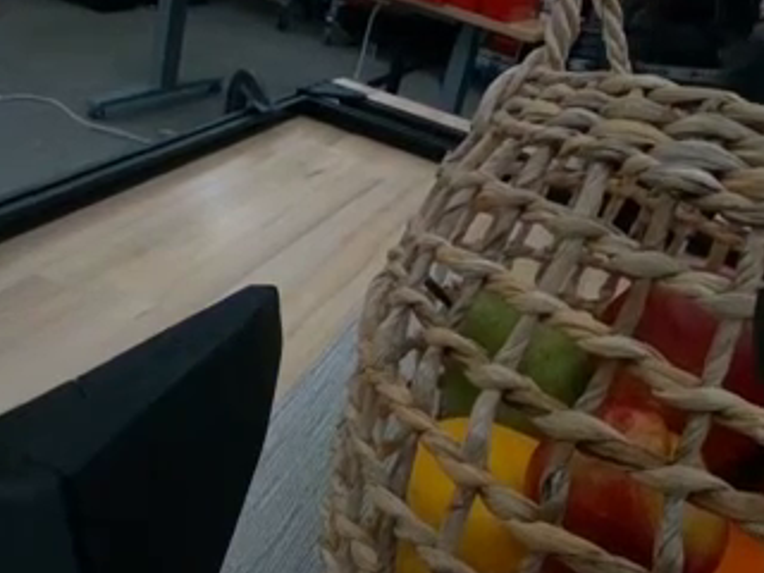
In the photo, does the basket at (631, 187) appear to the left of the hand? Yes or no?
No
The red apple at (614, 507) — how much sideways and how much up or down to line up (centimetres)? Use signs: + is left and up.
[-2.4, -7.0]
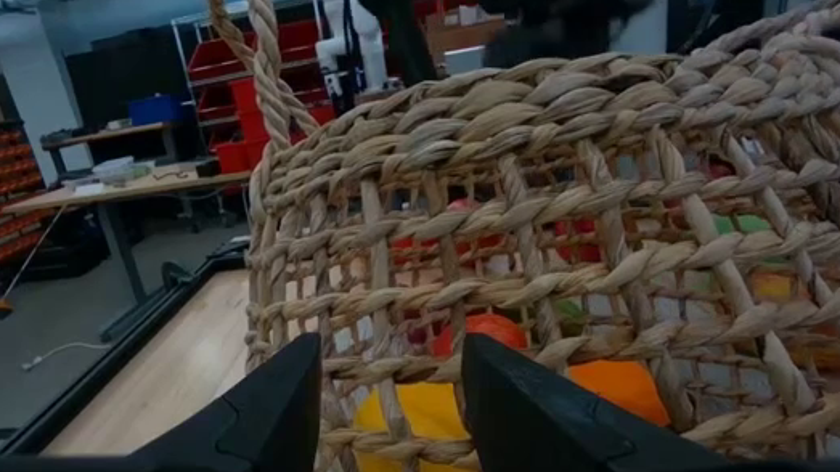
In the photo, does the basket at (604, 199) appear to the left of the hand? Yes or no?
No
